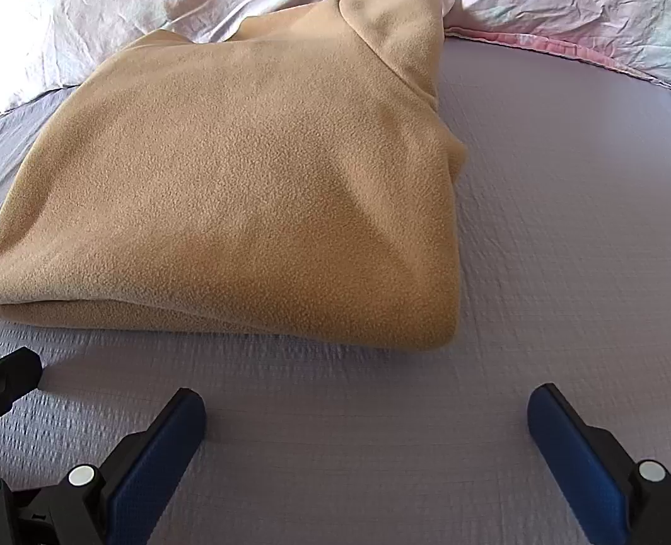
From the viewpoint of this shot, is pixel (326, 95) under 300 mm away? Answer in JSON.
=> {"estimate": true}
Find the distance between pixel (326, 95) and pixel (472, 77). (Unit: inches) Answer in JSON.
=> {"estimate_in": 6.7}
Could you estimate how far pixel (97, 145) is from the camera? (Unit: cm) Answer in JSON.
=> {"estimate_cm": 14.9}
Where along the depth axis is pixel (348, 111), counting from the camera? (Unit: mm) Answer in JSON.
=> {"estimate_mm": 135}
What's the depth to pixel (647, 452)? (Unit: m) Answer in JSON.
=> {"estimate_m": 0.089}
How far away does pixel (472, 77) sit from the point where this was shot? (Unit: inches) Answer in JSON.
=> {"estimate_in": 9.9}
